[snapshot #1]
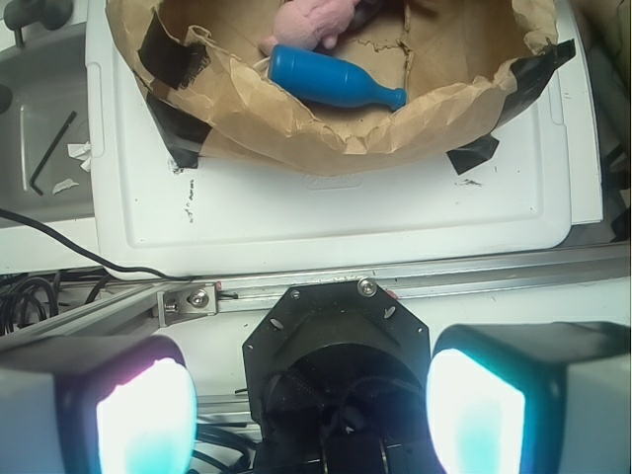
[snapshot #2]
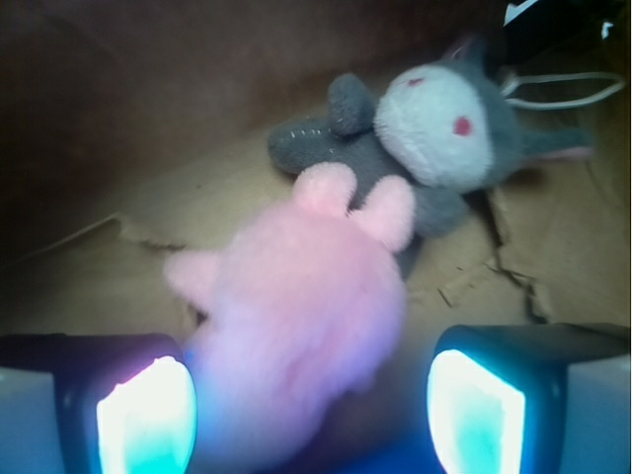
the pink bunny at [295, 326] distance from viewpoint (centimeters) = 7
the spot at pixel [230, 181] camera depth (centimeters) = 11
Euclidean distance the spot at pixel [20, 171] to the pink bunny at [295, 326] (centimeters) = 9
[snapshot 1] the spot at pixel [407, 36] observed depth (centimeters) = 26
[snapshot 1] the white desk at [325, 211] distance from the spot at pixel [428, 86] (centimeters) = 14
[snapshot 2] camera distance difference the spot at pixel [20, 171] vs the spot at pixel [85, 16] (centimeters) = 2
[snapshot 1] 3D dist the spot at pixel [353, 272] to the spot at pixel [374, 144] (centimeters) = 13
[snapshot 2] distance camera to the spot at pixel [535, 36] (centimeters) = 11
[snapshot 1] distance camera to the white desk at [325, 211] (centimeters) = 28
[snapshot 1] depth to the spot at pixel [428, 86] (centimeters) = 27
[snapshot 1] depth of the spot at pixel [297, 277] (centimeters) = 28
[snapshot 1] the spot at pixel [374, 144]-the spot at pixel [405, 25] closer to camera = spot at pixel [374, 144]
